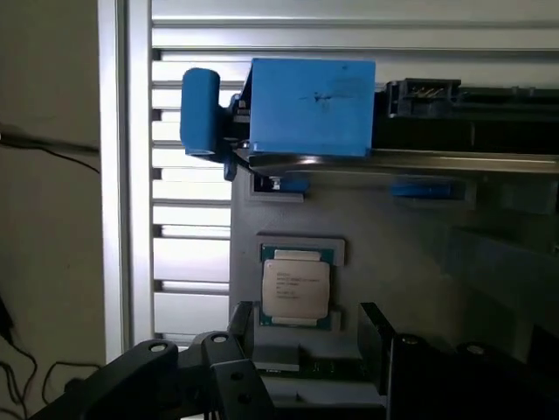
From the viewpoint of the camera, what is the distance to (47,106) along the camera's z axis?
106.3 centimetres

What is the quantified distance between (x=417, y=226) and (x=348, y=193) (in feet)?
0.163

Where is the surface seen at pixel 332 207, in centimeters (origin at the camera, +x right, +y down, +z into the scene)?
(3.5, -0.4, 22.6)

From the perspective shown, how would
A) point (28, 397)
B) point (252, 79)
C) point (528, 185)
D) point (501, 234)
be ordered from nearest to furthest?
point (252, 79), point (528, 185), point (501, 234), point (28, 397)

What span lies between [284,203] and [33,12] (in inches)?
49.75

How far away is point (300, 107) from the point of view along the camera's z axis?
71mm

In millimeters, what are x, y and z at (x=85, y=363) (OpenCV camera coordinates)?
(-650, 501, 1140)

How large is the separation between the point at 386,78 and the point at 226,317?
0.644 ft

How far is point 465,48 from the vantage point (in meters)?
0.220

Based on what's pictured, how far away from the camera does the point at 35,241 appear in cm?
111.3

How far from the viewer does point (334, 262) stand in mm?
219

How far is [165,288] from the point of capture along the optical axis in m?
0.249

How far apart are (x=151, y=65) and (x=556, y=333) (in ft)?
0.857

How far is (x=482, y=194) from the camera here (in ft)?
0.716

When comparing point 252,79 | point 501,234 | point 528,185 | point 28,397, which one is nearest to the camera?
point 252,79

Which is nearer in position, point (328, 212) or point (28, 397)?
point (328, 212)

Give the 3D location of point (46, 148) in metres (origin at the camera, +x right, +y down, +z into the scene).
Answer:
(-0.736, -0.208, 1.078)

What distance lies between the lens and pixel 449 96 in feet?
0.245

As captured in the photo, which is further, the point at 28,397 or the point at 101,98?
the point at 28,397

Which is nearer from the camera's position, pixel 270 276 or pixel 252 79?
pixel 252 79

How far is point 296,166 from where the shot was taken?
0.081 meters

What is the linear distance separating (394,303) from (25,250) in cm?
127.5

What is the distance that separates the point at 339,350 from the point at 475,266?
0.340 feet
